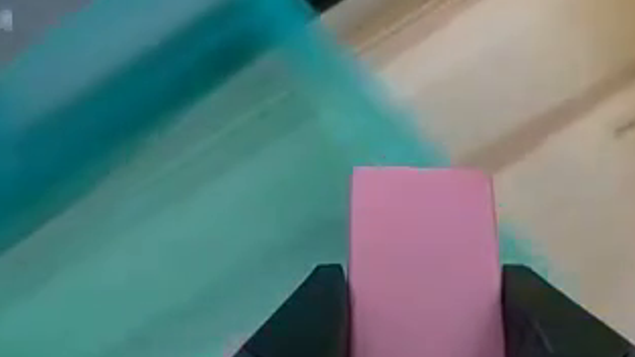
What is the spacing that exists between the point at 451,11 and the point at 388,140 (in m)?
0.062

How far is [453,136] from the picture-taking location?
0.242 metres

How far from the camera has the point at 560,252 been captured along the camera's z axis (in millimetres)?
218

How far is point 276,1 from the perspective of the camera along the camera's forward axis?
8.63 inches

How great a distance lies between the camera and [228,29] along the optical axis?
247mm

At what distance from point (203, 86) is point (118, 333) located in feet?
0.331

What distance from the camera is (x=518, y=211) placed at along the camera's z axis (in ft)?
0.743

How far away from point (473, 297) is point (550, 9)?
0.191 metres

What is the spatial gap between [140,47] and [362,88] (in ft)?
0.262

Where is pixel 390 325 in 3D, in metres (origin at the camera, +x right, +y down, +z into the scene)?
(0.010, 0.020, 0.088)

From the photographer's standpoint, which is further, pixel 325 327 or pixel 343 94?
pixel 343 94

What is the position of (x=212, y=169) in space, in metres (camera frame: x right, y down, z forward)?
(-0.041, -0.003, 0.259)

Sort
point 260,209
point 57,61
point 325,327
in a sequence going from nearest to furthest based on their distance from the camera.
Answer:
point 325,327
point 57,61
point 260,209

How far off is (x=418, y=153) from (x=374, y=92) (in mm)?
30

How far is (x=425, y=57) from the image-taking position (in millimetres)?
256

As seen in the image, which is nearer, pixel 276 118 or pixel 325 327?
pixel 325 327

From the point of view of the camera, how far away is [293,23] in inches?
8.77

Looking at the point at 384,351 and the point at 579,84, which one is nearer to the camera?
the point at 384,351

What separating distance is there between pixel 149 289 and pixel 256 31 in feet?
0.347

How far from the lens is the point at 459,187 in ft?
0.325

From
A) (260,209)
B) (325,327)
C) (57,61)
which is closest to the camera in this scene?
(325,327)

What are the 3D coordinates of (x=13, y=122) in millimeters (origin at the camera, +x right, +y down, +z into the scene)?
(-102, -19, 227)

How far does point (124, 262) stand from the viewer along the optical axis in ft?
0.839
